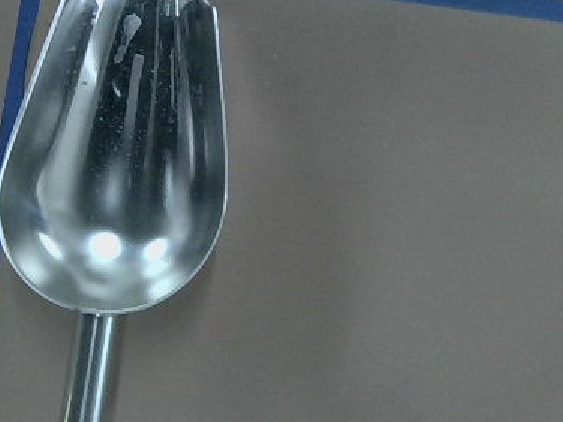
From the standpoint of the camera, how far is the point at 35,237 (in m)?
0.307

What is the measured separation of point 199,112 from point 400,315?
0.130 m

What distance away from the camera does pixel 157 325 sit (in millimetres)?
332

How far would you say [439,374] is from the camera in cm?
33.0

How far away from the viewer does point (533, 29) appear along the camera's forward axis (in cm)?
31.2

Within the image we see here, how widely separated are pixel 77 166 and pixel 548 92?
0.694 feet

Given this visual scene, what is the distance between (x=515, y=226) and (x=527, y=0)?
0.100 m

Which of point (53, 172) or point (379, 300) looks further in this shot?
point (379, 300)

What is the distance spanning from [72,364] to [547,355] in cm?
21.8

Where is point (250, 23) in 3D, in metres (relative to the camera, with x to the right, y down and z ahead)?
(-0.014, -0.087, 0.315)

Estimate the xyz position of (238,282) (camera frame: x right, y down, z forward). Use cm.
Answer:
(-2.0, 3.3, 32.8)

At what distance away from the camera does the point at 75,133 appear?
303mm

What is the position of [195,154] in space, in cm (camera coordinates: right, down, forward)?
(-3.9, -2.5, 31.0)

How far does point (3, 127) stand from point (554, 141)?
10.02 inches

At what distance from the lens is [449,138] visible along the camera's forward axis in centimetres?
31.9

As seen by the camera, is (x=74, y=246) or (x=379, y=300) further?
(x=379, y=300)

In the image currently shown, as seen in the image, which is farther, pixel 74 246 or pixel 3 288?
pixel 3 288

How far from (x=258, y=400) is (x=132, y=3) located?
0.194m

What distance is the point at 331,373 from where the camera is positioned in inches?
13.07

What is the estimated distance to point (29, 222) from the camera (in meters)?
0.307

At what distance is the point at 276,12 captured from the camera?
31.4 cm
